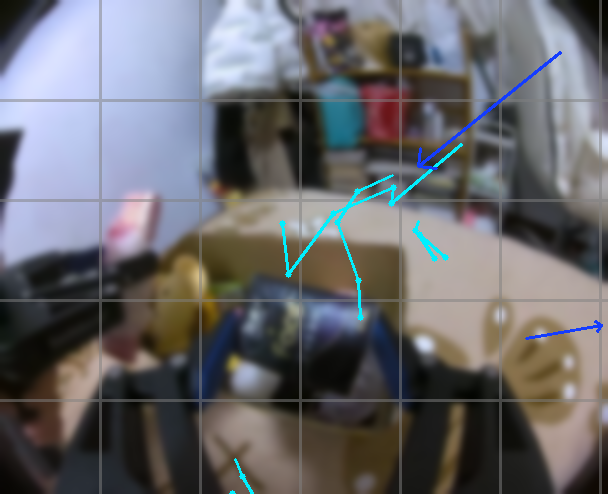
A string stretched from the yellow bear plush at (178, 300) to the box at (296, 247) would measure 12 cm.
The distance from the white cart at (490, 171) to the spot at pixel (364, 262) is 94 cm.
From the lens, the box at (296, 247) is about 22 cm away.
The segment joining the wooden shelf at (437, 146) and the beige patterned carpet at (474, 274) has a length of 76 cm.
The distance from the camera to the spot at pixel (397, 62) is 65 cm.
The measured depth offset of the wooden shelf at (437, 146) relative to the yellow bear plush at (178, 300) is 60 cm.
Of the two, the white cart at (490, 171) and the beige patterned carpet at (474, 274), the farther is the white cart.
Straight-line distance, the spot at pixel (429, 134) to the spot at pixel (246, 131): 83 cm.
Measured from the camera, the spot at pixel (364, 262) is 20 cm away.
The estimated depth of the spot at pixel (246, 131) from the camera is 97 cm.
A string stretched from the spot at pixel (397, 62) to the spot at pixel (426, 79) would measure 23 cm.
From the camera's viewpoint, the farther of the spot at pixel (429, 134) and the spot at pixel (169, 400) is the spot at pixel (429, 134).
